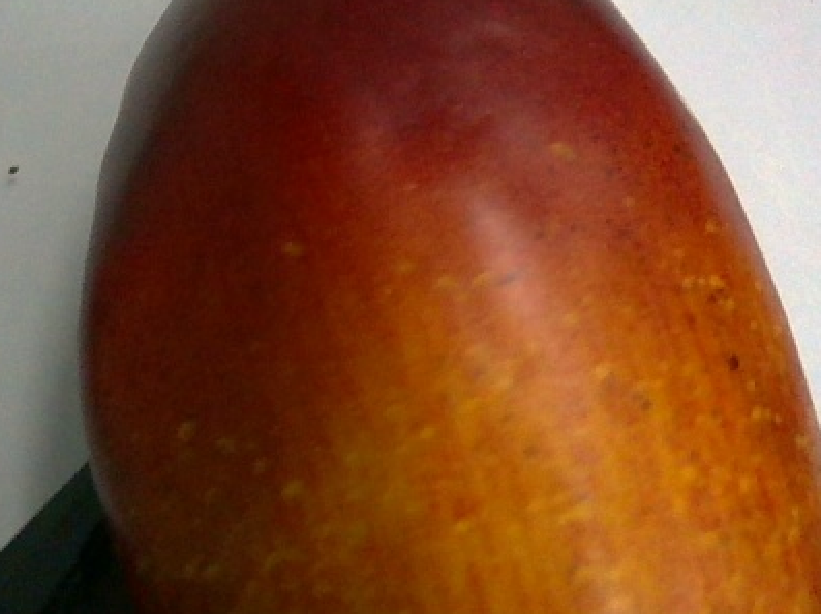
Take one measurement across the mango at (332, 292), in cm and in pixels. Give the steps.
Actual span ≈ 5.7 cm
Edge pixels: (85, 292), (774, 292)
Span in pixels = 774 - 85 = 689 px
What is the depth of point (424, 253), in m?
0.06
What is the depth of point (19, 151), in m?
0.12
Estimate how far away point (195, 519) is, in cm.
6.2
